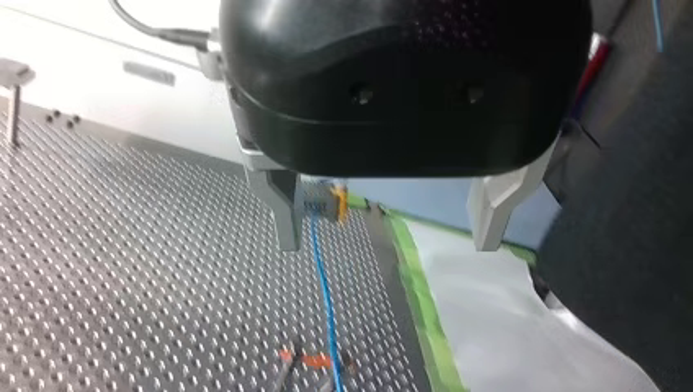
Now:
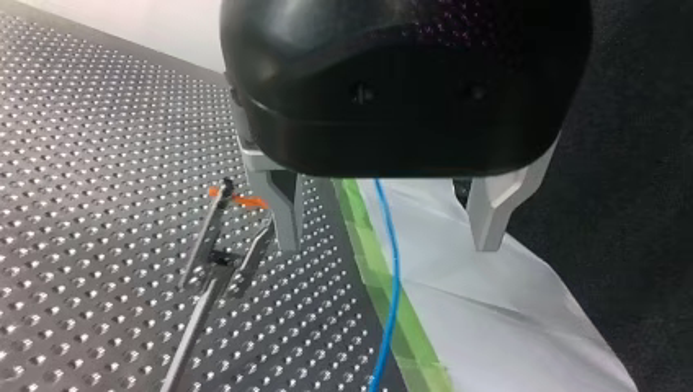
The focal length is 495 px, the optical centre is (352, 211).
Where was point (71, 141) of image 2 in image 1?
[172, 264]
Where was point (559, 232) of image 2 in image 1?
[646, 328]
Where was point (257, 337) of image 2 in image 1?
out of view
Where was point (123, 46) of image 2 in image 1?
[217, 165]
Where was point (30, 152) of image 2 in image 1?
[139, 278]
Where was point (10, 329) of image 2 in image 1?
out of view
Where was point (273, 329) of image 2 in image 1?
out of view
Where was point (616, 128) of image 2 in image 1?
out of view
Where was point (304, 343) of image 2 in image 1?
out of view
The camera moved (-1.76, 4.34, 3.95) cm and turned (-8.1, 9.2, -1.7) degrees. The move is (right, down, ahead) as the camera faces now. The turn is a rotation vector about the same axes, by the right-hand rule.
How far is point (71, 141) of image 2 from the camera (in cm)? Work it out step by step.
Match in image 1: (172, 264)
Lens distortion: small
Corrected for the turn = (172, 264) rotated by (8.1, -9.2, 1.7) degrees = (76, 188)
Shift in y = 188 - 141 = 47 px
Pixels from centre = 188 - 211 = -23 px
Depth = (focal length · move down - pixels from centre · move ahead) / shift = (495 · 4.34 - (-23) · 3.95) / 47 = (2148.3 - (-90.85)) / 47 = 2239.15 / 47 = 47.6 cm
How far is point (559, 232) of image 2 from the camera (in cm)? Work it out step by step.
Match in image 1: (646, 328)
Lens distortion: small
Corrected for the turn = (646, 328) rotated by (8.1, -9.2, 1.7) degrees = (540, 257)
Shift in y = 257 - 232 = 25 px
Pixels from centre = 257 - 211 = 46 px
Depth = (focal length · move down - pixels from centre · move ahead) / shift = (495 · 4.34 - 46 · 3.95) / 25 = (2148.3 - 181.7) / 25 = 1966.6 / 25 = 78.7 cm
